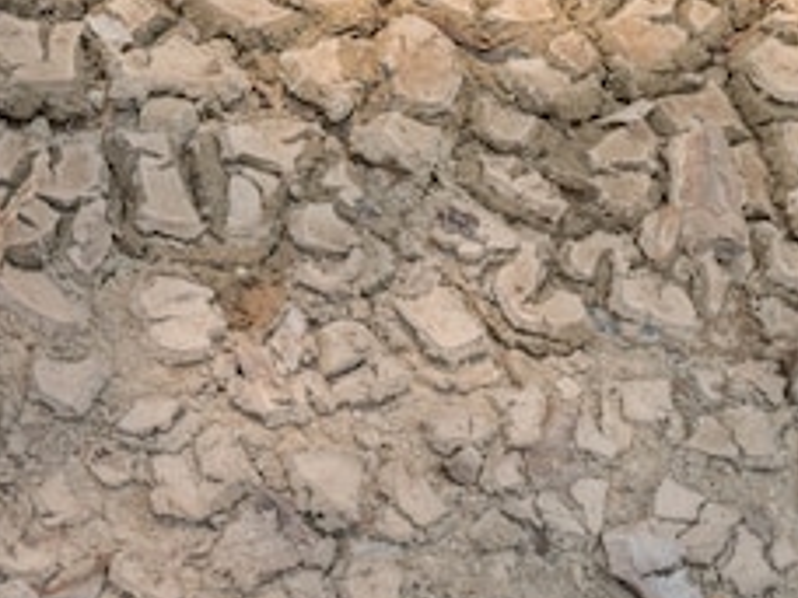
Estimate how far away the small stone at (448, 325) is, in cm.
234.8
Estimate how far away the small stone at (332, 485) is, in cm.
221.3
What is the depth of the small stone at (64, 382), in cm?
226.6
